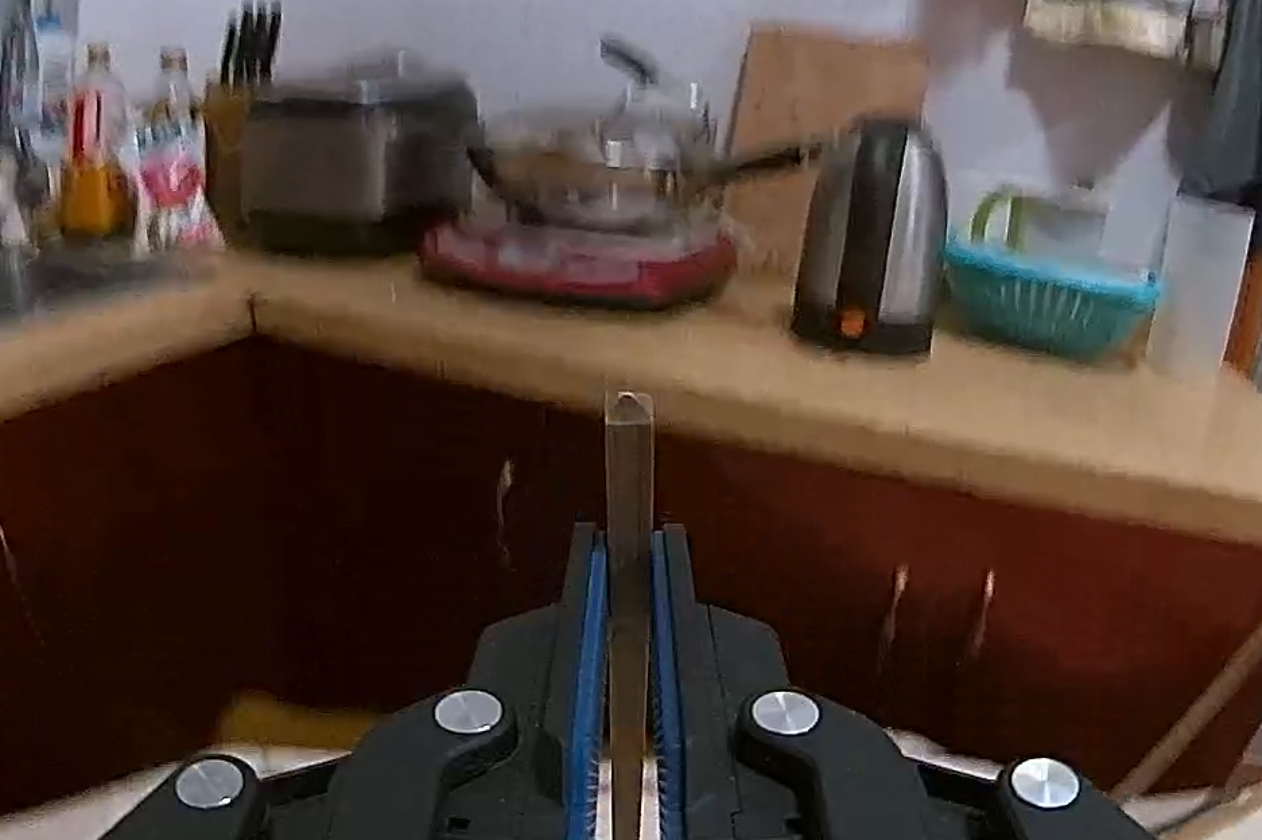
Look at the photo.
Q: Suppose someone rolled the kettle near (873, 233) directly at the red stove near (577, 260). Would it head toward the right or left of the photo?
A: left
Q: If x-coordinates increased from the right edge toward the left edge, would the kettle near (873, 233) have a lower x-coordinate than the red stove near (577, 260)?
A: yes
